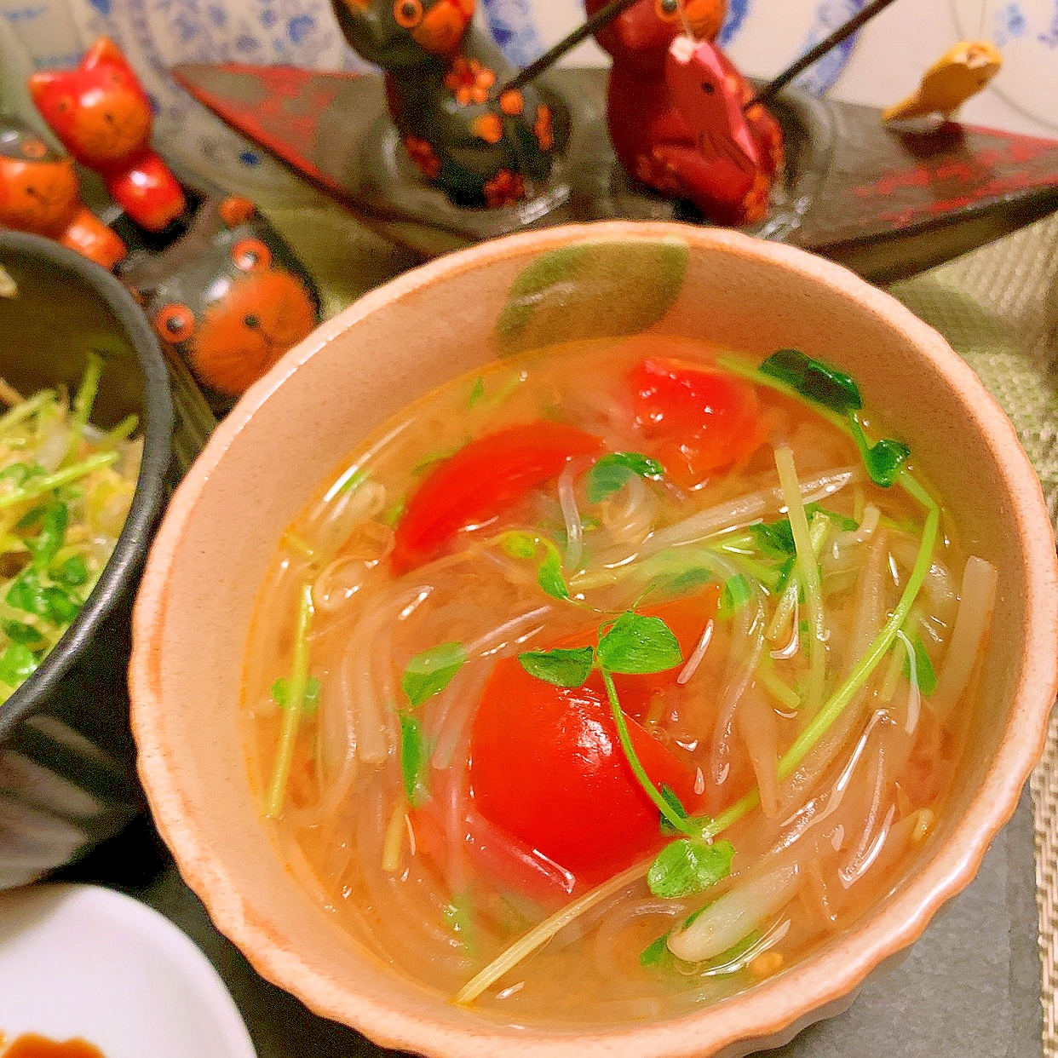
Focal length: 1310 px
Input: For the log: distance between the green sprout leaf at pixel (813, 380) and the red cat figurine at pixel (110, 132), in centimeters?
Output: 14.2 cm
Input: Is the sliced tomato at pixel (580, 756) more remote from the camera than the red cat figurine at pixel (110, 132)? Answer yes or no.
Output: No.
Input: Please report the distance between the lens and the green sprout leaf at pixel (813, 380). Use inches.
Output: That's 7.7 in.
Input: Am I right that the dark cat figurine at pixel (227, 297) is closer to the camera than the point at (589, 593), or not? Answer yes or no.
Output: No.
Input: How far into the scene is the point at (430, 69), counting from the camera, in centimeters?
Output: I'd estimate 23.7 cm.
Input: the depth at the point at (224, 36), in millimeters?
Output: The point at (224, 36) sits about 308 mm away.
